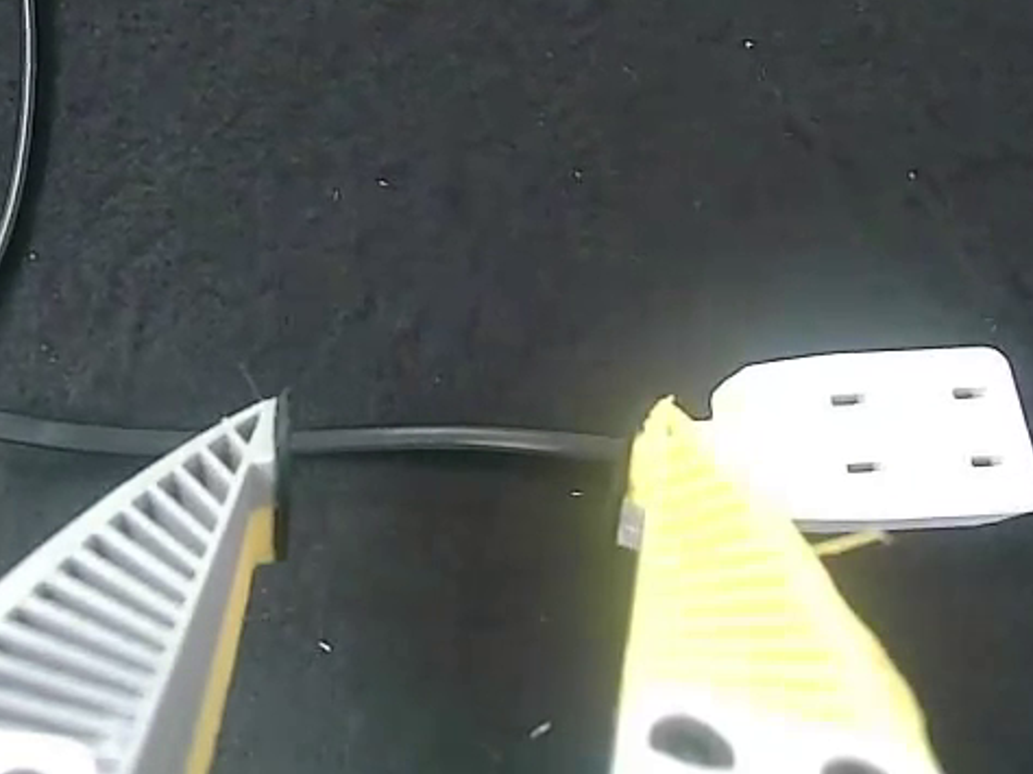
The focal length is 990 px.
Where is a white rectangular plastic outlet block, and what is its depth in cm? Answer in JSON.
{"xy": [881, 467], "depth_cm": 16.9}
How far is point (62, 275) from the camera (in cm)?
20.0
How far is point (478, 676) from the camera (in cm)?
17.0
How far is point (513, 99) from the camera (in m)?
0.22
